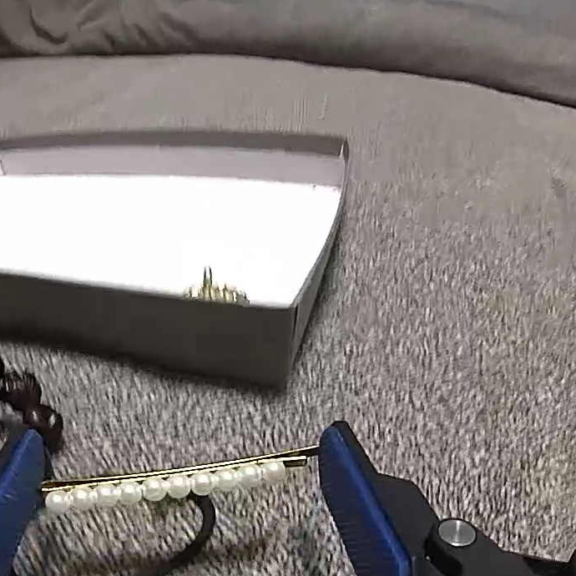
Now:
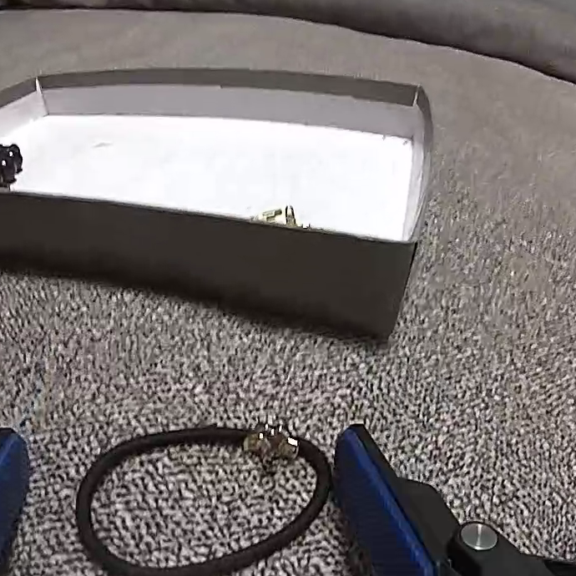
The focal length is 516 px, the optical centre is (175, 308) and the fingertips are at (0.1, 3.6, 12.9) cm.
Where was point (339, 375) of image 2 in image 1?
[233, 425]
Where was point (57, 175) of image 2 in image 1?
[7, 239]
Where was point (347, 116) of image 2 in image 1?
[279, 170]
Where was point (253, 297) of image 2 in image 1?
[161, 357]
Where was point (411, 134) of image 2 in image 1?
[339, 183]
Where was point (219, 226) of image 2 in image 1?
[130, 296]
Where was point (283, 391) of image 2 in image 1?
[180, 442]
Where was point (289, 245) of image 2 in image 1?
[188, 312]
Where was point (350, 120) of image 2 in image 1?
[281, 173]
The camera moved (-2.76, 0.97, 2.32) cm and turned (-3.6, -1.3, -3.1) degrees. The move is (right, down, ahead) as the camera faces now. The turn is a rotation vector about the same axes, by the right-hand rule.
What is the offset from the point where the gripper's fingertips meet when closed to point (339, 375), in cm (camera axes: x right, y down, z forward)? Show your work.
Match in image 1: (233, 425)
Lens distortion: small
Corrected for the turn = (233, 425) rotated by (3.6, 1.3, 3.1) degrees = (239, 395)
Parallax in x = 239 - 339 = -100 px
Pixels from centre = 239 - 175 = 64 px
Depth = (focal length · move right - pixels from centre · move ahead) / parallax = (516 · (-2.76) - 64 · 2.32) / (-100) = (-1424.16 - 148.48) / (-100) = -1572.64 / (-100) = 15.7 cm
Right of the camera ≈ 5.2 cm
Down from the camera ≈ 2.1 cm
Offset = (right, down, depth) - fingertips = (5.2, 2.1, 15.7) - (0.1, 3.6, 12.9) = (5.1, -1.5, 2.8) cm
Between the fingers? no
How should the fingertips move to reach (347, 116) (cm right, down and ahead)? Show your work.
Match in image 1: (279, 170)
Lens distortion: too large to triangulate
Depth ≈ 29.2 cm
Right of the camera ≈ 10.7 cm
Down from the camera ≈ -11.9 cm
Offset = (right, down, depth) - fingertips = (10.7, -11.9, 29.2) - (0.1, 3.6, 12.9) = (10.6, -15.5, 16.3) cm
Between the fingers? no
